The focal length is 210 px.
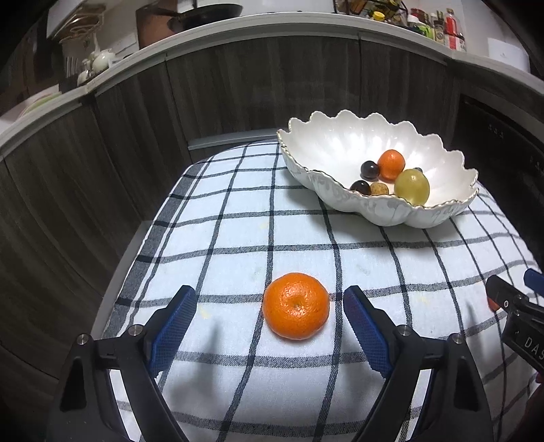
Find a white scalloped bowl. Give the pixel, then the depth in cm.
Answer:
[323, 146], 31.6 cm

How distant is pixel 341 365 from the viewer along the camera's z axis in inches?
4.59

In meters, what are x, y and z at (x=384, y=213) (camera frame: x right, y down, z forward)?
(0.096, -0.015, 0.156)

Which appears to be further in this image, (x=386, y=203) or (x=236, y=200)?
(x=236, y=200)

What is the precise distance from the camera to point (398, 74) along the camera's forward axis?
16.41 inches

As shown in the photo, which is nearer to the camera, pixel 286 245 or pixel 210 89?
pixel 286 245

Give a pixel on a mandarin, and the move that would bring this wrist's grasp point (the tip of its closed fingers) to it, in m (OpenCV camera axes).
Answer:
(295, 305), offset (0.016, 0.011, -0.007)

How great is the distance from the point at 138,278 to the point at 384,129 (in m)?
0.435

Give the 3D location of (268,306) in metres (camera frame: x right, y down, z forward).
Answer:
(-0.001, 0.048, 0.128)

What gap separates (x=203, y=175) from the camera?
0.315 meters

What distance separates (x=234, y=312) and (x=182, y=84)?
2.169 ft

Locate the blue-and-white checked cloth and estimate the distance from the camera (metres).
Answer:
(237,238), 0.213 metres

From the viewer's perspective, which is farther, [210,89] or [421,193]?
[210,89]

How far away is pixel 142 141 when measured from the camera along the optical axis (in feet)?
2.016

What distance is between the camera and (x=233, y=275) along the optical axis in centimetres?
18.1

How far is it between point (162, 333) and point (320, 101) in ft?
2.178

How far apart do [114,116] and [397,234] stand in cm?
89.2

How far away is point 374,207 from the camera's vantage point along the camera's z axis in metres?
0.156

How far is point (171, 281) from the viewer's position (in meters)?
0.179

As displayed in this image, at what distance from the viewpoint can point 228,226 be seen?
22.7 centimetres
